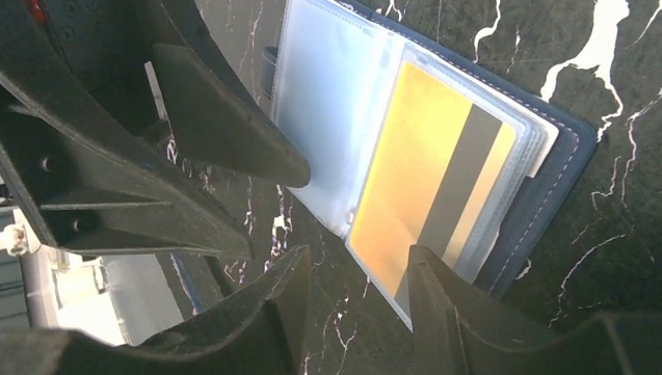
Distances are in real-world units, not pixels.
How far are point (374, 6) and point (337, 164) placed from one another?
6.8 centimetres

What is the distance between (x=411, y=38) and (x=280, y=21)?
0.107 m

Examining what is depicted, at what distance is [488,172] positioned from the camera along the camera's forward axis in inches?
5.28

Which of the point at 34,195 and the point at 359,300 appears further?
the point at 359,300

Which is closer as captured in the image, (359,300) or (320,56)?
(320,56)

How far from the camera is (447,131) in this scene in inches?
5.77

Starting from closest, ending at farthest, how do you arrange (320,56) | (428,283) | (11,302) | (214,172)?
1. (428,283)
2. (320,56)
3. (214,172)
4. (11,302)

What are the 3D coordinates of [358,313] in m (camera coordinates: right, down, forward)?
(0.014, 0.063, 0.226)

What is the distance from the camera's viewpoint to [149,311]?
2.234ft

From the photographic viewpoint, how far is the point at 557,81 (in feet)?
0.408

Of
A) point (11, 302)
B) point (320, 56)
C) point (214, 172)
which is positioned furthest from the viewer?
point (11, 302)

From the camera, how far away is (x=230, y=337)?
0.073 m

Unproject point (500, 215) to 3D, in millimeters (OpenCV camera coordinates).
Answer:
(52, 9, 136)

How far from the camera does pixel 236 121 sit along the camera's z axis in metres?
0.206

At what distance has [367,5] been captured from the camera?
0.616 feet

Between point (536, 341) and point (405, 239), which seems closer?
point (536, 341)

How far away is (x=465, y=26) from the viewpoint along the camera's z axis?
0.487 ft

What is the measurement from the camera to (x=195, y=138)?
0.725 feet

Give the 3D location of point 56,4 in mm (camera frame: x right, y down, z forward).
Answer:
(-98, -65, 168)

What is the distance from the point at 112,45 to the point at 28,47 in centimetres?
4.6

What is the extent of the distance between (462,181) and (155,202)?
11.4 cm

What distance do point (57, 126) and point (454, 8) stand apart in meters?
0.138
